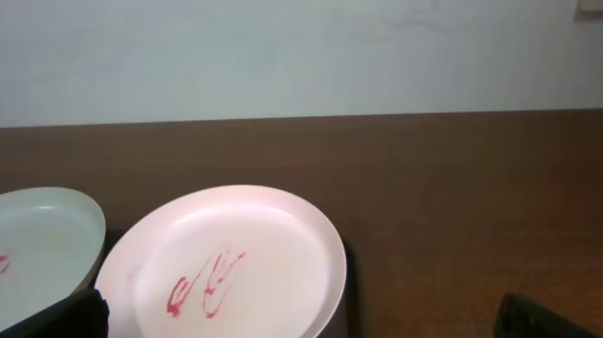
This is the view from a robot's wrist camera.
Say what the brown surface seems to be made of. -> It seems to be made of dark wood or a wood-look material.
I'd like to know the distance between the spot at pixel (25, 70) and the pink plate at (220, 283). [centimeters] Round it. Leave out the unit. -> 53
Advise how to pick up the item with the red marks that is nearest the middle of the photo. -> Grip it gently by the rim, keeping it level
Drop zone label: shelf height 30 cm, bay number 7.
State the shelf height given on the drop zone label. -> 30 cm
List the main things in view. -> Two plates, a brown surface, a pale wall, dark gripper tips
